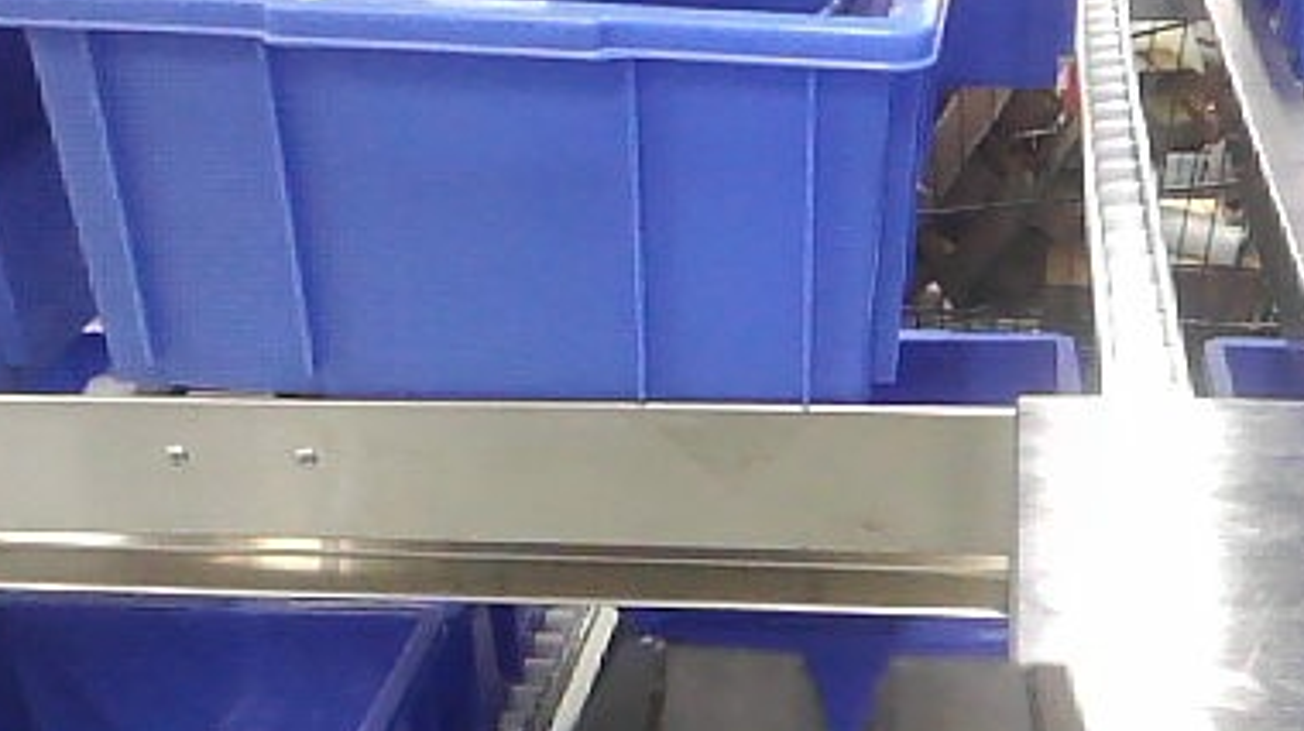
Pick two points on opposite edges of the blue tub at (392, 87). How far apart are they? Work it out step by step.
Physical size ~ 31.8 cm
Endpoints: (44, 80), (932, 99)
Size in pixels = sqrt((932 - 44)**2 + (99 - 80)**2) = 888 px
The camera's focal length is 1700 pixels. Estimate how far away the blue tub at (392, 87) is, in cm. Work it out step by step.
Depth = focal length * physical size / size in pixels = 1700 * 31.8 / 888 = 60.9 cm
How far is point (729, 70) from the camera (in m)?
0.589
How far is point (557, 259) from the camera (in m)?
0.630
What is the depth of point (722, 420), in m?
0.653
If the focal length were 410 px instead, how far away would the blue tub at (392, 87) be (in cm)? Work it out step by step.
Depth = focal length * physical size / size in pixels = 410 * 31.8 / 888 = 14.7 cm
